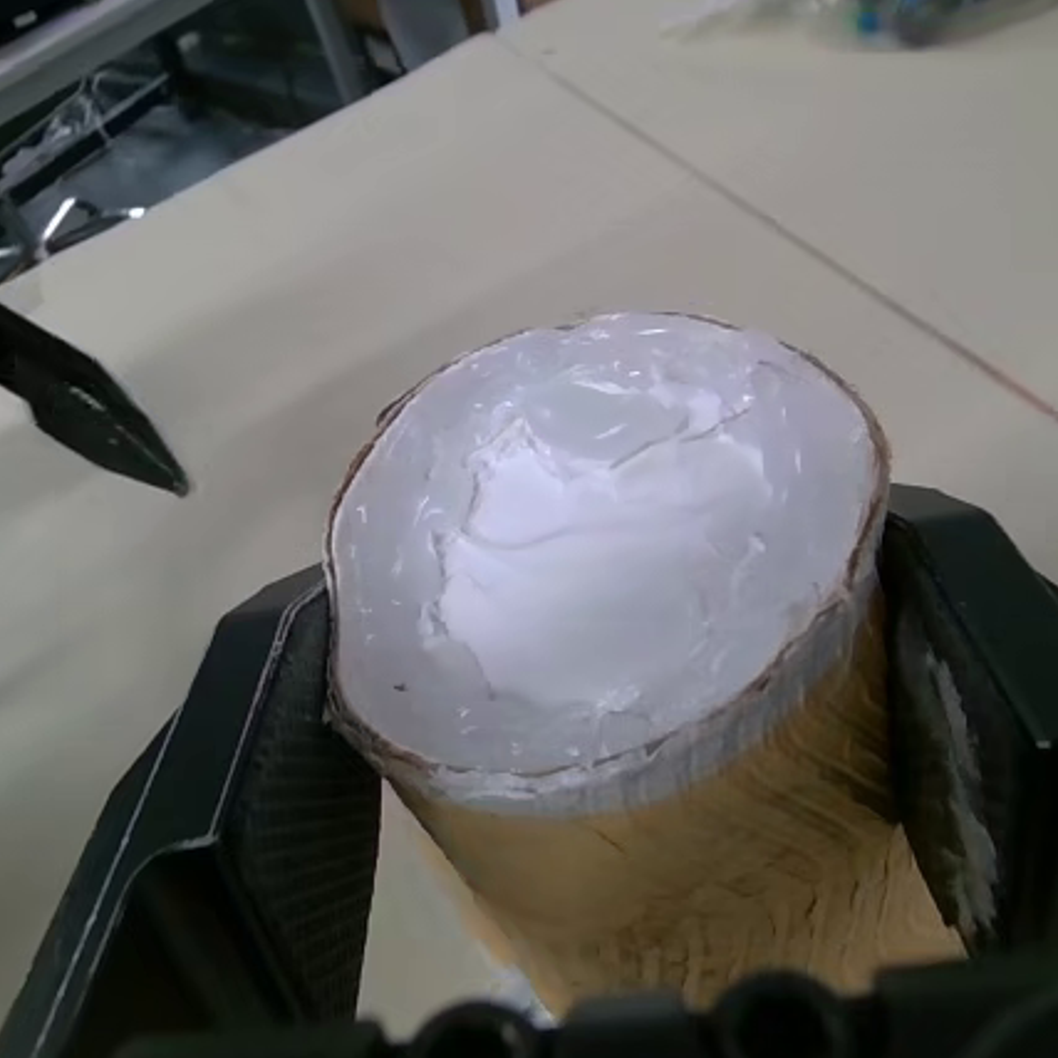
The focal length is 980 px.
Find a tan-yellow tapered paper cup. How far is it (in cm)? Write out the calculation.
Pixel: (605, 533)
Endpoints: (334, 704), (881, 630)
Size in pixels = √((881 - 334)² + (704 - 630)²) = 552 px
True size ≈ 4.4 cm
Distance from the camera = focal length × true size / size in pixels = 980 × 4.4 / 552 = 7.8 cm
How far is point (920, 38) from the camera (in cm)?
48.9
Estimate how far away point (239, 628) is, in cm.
8.3
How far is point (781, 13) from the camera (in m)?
0.56
